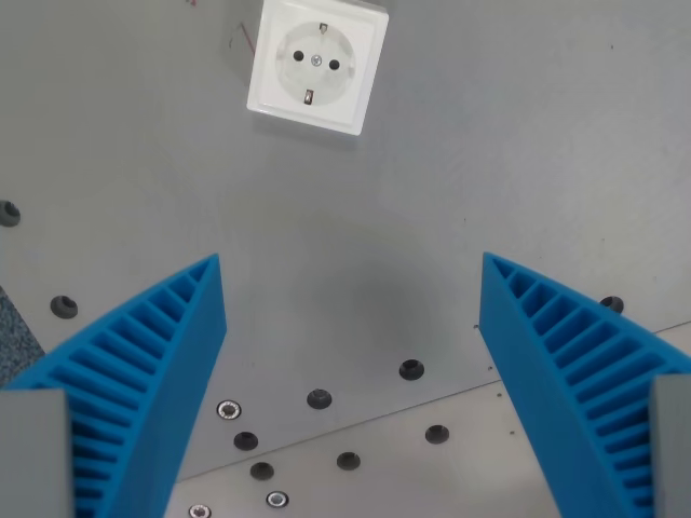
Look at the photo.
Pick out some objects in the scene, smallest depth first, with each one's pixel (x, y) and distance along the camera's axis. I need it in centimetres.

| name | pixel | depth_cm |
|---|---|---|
| white power socket | [315, 62] | 34.3 |
| silver metal screw | [228, 409] | 47.6 |
| silver metal screw | [275, 499] | 51.2 |

